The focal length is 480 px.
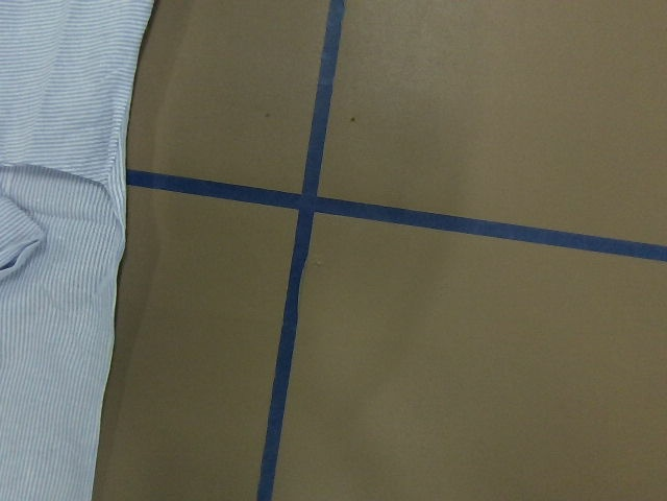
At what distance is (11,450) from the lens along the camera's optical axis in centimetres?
30.6

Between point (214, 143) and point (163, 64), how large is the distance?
0.195ft

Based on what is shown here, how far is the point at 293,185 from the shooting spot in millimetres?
307

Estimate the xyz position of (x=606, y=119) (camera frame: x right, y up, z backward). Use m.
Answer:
(0.175, 0.084, -0.311)

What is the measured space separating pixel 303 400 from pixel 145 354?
105mm

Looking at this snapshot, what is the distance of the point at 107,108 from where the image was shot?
0.298 m

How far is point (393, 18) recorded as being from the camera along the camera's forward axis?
307mm

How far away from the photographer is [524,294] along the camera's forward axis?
1.022ft

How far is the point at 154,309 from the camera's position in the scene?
1.007 ft

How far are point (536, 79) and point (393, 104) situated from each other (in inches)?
3.68

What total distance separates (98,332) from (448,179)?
24.3cm

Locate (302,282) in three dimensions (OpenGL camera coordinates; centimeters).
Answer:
(-2.1, -2.1, -30.9)

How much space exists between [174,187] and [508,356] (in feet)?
0.787

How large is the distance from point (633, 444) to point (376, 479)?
17.0 centimetres

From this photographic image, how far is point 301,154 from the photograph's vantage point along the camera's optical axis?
0.307 m

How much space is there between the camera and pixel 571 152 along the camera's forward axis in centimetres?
31.0

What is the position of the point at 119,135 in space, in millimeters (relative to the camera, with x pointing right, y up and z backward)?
(-133, 70, -296)

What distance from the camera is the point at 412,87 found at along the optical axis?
30.8cm
